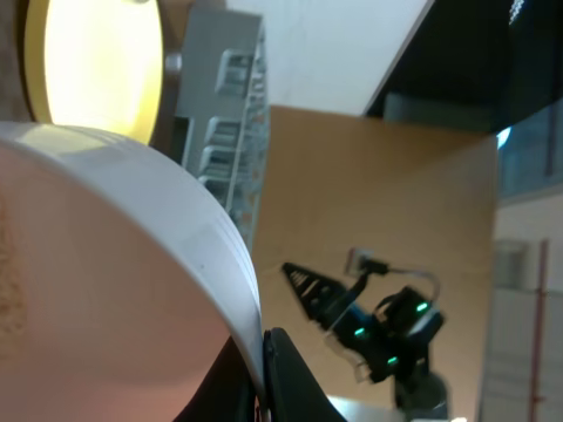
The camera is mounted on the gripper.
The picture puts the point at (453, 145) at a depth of 118.5 centimetres.
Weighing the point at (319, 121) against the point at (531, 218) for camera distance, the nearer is the point at (319, 121).
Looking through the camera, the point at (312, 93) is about 108.0 centimetres away.
